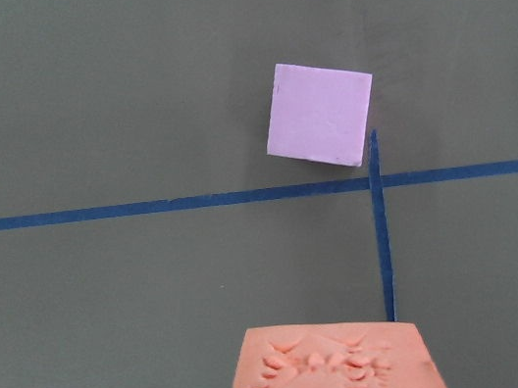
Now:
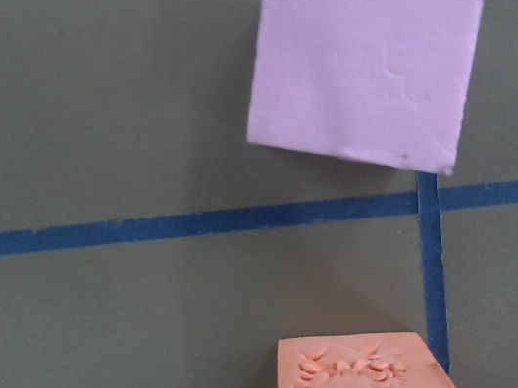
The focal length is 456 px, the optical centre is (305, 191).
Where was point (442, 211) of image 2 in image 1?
[384, 187]
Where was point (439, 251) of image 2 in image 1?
[382, 210]
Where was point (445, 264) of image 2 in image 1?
[387, 218]
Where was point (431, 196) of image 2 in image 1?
[376, 179]
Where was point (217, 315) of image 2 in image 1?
[261, 245]
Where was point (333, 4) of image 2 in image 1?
[302, 93]
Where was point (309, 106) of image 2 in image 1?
[293, 138]
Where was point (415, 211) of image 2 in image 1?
[368, 187]
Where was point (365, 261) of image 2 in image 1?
[340, 216]
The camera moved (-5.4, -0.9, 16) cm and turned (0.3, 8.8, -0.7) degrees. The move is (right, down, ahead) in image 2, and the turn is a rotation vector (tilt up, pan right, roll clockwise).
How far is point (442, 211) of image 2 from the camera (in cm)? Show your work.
Match in image 1: (384, 187)
Lens distortion: small
Without the rotation = (384, 187) rotated by (-0.3, -8.8, 0.7) degrees = (313, 190)
Parallax in x = 313 − 442 = -129 px
Pixels from centre = 313 − 305 = 8 px
Depth = (focal length × move right − pixels from centre × move ahead) / parallax = (456 × (-5.4) − 8 × 16) / (-129) = (-2462.4 − 128) / (-129) = -2590.4 / (-129) = 20.1 cm
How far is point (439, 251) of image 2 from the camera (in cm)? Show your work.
Match in image 1: (382, 210)
Lens distortion: small
Without the rotation = (382, 210) rotated by (-0.3, -8.8, 0.7) degrees = (311, 213)
Parallax in x = 311 − 439 = -128 px
Pixels from centre = 311 − 305 = 6 px
Depth = (focal length × move right − pixels from centre × move ahead) / parallax = (456 × (-5.4) − 6 × 16) / (-128) = (-2462.4 − 96) / (-128) = -2558.4 / (-128) = 20.0 cm
